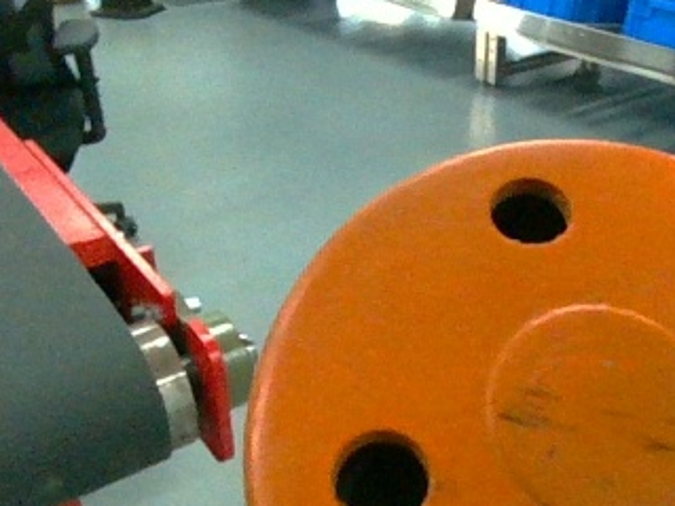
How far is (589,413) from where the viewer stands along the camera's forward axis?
7.5cm

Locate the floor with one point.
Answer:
[333,119]

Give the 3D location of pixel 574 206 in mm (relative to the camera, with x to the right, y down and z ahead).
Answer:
(23, -4, 80)

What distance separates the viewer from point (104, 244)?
62.9 cm

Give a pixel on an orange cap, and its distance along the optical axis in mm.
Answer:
(606, 475), 73 mm

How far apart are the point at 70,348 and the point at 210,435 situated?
3.85 inches

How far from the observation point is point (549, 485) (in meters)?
0.073

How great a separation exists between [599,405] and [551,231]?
0.062 ft

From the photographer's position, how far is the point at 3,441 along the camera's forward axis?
1.531 ft

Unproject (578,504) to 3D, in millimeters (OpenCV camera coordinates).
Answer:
(21, 22, 72)

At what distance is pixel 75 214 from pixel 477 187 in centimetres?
62.2

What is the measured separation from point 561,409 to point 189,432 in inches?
18.43

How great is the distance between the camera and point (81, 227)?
648mm

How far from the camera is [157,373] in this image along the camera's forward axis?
20.22 inches

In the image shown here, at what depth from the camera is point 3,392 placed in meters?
0.483

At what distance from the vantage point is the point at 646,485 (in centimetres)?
7.2
